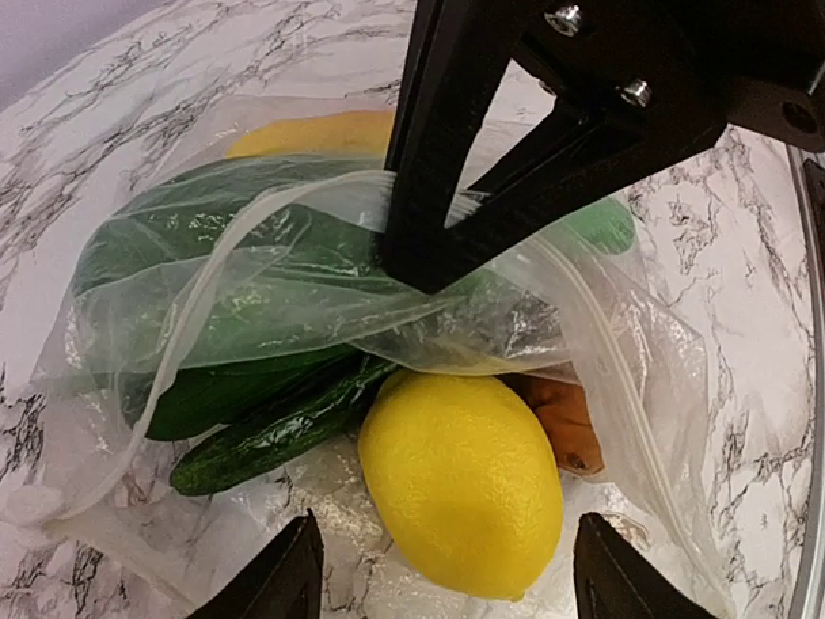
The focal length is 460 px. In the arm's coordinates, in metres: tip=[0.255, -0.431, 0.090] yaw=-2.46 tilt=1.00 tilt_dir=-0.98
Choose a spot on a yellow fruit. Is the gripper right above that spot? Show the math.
Yellow fruit: at (459, 469)
Going straight down, the gripper lands at: (429, 546)
Offset right in the image ~ 0.008 m
Offset up in the image ~ 0.023 m
Image right, in the arm's axes = (cos(yaw), sin(yaw)) = (cos(-2.46), sin(-2.46)) = (-0.777, -0.630)
Image up, in the arm's axes = (-sin(yaw), cos(yaw)) = (0.630, -0.777)
Move = offset right * image right + offset up * image up = 0.008 * (-0.777, -0.630) + 0.023 * (0.630, -0.777) = (0.008, -0.023) m
Target = tip + move = (0.255, -0.431) + (0.008, -0.023) = (0.263, -0.454) m
Distance to move = sqrt(0.008**2 + (-0.023)**2) = 0.024 m
Lined up (within 0.02 m)? 0.024 >= 0.02, so no
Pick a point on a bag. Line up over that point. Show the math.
Bag: at (276, 276)
Going straight down, the gripper lands at: (429, 546)
Offset right in the image ~ -0.042 m
Offset up in the image ~ 0.055 m
Image right, in the arm's axes = (cos(yaw), sin(yaw)) = (cos(-2.46), sin(-2.46)) = (-0.777, -0.630)
Image up, in the arm's axes = (-sin(yaw), cos(yaw)) = (0.630, -0.777)
Move = offset right * image right + offset up * image up = -0.042 * (-0.777, -0.630) + 0.055 * (0.630, -0.777) = (0.067, -0.016) m
Target = tip + move = (0.255, -0.431) + (0.067, -0.016) = (0.322, -0.447) m
Distance to move = sqrt(0.067**2 + (-0.016)**2) = 0.069 m
Lined up to begin with (within 0.02 m)? 0.069 >= 0.02, so no
